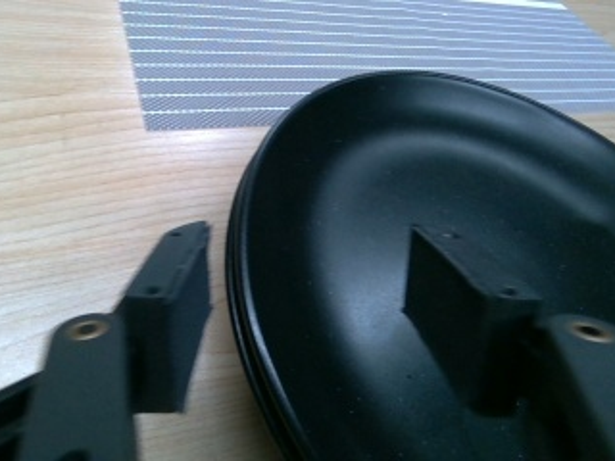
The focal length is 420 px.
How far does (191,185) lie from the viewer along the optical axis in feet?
0.61

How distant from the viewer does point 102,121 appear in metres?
0.19

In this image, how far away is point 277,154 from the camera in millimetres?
154

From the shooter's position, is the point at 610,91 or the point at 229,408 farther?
the point at 610,91

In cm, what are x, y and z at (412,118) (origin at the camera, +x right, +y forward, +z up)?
(4.9, 20.0, 5.3)

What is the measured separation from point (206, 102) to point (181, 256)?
15.6cm

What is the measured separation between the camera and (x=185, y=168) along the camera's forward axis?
0.19 metres

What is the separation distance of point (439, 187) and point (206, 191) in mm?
107

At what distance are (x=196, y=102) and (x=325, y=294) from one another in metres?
0.13

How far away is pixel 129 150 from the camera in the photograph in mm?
185

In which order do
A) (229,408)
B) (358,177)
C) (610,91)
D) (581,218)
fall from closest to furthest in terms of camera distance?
1. (229,408)
2. (358,177)
3. (581,218)
4. (610,91)

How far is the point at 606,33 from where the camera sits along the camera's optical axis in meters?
0.45

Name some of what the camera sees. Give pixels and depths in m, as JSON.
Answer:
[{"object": "dish", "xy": [460, 173], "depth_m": 0.205}]

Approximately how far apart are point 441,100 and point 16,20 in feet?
0.74

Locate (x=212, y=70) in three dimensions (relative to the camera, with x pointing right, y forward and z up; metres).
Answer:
(-0.055, 0.234, 0.092)

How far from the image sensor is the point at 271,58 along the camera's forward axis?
257 mm

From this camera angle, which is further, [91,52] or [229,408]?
[91,52]

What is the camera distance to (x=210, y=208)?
0.595 feet
